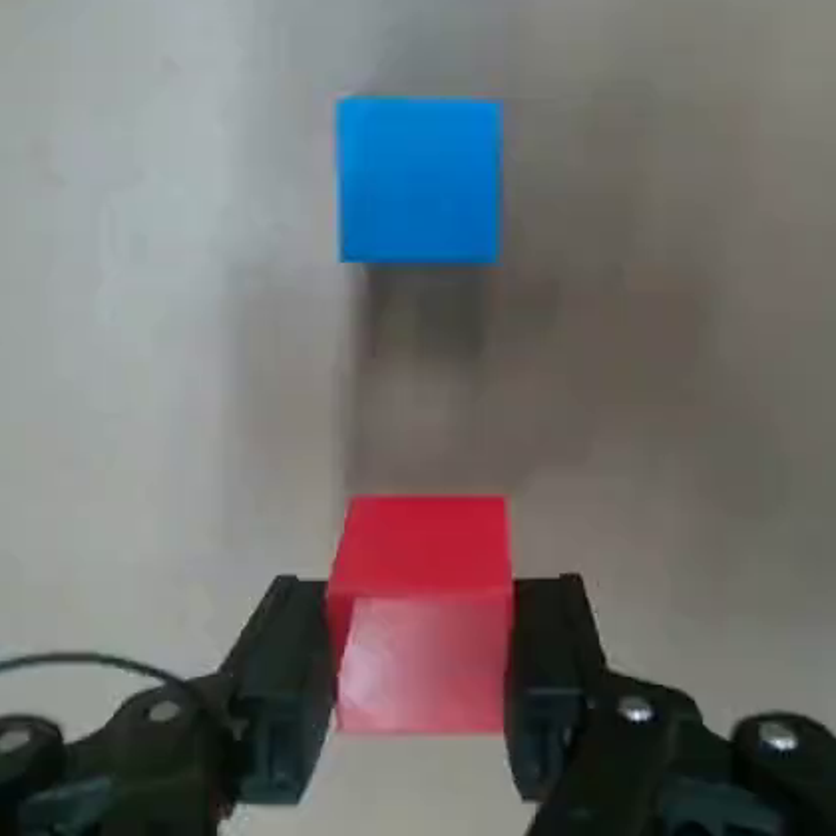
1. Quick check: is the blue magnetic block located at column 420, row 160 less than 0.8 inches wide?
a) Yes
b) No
b)
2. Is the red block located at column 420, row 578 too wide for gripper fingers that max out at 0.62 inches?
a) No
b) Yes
b)
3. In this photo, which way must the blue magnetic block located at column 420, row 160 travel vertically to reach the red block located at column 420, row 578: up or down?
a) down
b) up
a)
